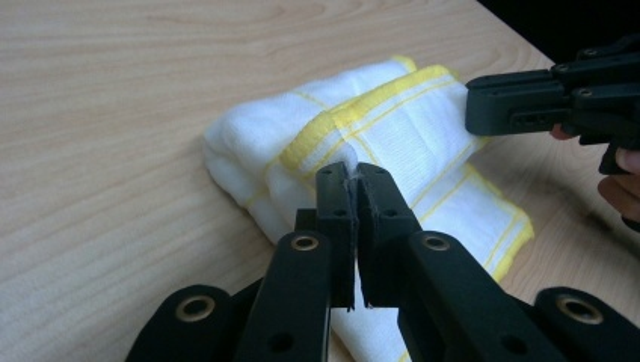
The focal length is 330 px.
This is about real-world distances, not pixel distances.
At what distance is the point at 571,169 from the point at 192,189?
28.2 centimetres

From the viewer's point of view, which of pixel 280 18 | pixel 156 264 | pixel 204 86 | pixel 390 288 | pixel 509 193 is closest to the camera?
pixel 390 288

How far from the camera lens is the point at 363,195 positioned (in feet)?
0.295

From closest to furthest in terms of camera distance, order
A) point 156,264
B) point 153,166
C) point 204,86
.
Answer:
1. point 156,264
2. point 153,166
3. point 204,86

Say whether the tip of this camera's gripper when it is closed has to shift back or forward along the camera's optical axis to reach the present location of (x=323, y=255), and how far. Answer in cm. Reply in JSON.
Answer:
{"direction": "back", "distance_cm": 4.6}

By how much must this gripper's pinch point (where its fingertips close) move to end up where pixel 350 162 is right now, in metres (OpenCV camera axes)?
(0.000, -0.014, -0.006)

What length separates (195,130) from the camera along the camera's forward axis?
155mm

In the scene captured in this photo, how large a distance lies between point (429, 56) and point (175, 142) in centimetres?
23.0

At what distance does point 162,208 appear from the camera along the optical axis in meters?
0.128

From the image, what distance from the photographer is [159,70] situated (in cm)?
16.9

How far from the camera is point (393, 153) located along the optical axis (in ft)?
0.413

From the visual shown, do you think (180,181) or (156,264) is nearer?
(156,264)

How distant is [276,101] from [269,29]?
0.107 m

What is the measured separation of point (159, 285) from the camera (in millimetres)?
113

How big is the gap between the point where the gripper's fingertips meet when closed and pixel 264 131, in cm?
4.3

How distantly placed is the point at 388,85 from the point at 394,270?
0.315 ft

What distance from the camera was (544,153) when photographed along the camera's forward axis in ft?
0.848

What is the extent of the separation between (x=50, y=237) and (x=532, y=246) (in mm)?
231

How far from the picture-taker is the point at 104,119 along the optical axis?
5.60 inches

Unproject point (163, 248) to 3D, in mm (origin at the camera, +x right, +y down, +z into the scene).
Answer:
(-58, 25, 120)

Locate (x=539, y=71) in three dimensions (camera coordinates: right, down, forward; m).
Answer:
(0.112, -0.056, 0.166)

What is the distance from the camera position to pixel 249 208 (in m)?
0.135

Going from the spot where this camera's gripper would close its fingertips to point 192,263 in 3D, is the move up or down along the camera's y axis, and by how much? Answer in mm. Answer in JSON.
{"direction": "down", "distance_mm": 23}

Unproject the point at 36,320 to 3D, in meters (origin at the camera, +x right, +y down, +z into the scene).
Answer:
(-0.084, 0.041, 0.097)

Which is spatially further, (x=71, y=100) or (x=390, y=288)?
(x=71, y=100)

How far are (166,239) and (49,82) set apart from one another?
9.2 centimetres

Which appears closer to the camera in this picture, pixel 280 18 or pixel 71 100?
pixel 71 100
